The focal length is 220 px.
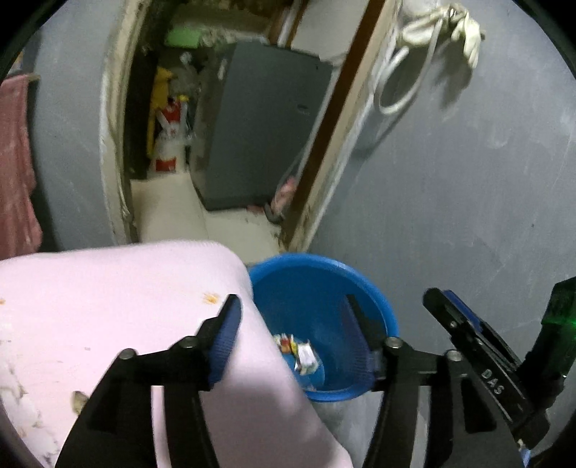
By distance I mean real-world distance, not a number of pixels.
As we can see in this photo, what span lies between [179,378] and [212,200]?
108.0 cm

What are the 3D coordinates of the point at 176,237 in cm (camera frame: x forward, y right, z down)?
(91.1, -51.0, -2.5)

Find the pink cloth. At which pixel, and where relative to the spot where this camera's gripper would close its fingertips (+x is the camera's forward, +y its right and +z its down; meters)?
(107, 288), offset (0.023, -0.171, 0.008)

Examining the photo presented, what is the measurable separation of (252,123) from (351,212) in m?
0.566

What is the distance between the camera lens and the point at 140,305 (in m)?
0.155

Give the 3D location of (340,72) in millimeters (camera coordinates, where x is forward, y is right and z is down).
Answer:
(603, 186, -608)

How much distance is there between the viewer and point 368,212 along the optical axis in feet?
2.584

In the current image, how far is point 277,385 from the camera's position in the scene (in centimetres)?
14.3

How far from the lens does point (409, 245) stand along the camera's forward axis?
64.8cm

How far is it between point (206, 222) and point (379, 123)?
0.880 m

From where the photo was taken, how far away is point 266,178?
3.572 ft

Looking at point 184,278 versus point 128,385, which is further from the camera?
point 184,278

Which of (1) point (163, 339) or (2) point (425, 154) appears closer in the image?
(1) point (163, 339)

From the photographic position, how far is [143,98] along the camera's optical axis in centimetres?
81.6

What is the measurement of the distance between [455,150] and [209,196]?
1.031 meters

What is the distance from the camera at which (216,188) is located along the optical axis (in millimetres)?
1003

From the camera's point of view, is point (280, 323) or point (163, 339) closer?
point (163, 339)

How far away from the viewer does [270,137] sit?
935 mm
